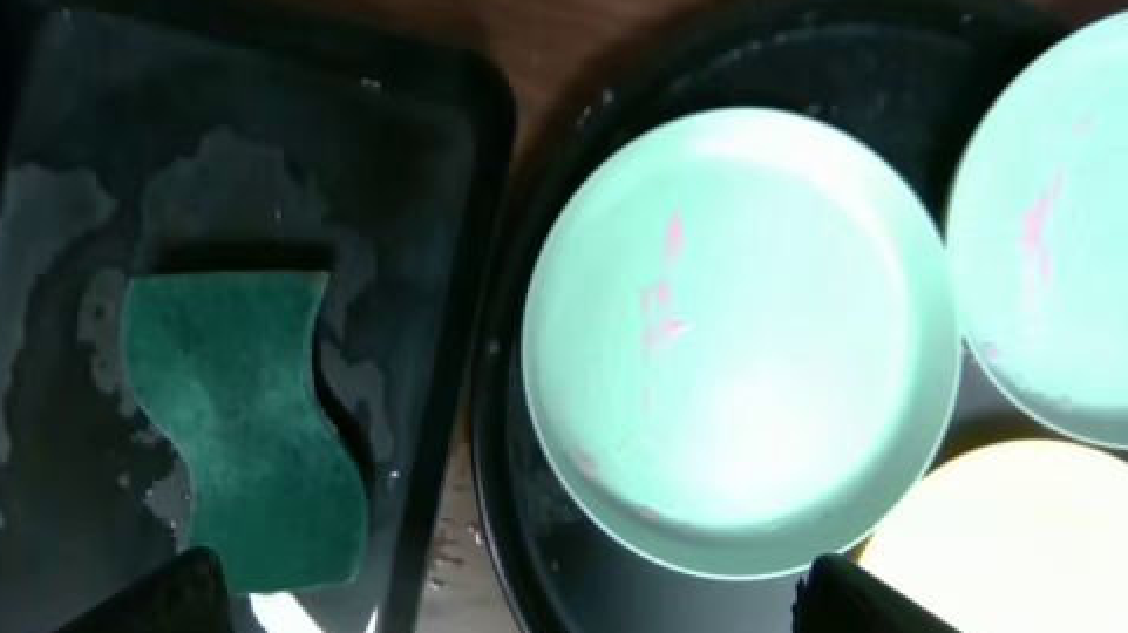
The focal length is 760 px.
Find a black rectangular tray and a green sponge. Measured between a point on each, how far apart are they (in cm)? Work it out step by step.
Black rectangular tray: pixel (172, 125), depth: about 28.7 cm
Green sponge: pixel (214, 324), depth: about 26.0 cm
Offset across the image: about 8.0 cm
Depth offset = 28.7 - 26.0 = 2.7 cm
Total distance = sqrt(offset across the image^2 + depth offset^2) = sqrt(8.0^2 + 2.7^2) = 8.4 cm
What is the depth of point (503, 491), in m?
0.30
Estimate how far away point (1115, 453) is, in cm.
35.6
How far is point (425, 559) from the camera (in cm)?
28.8
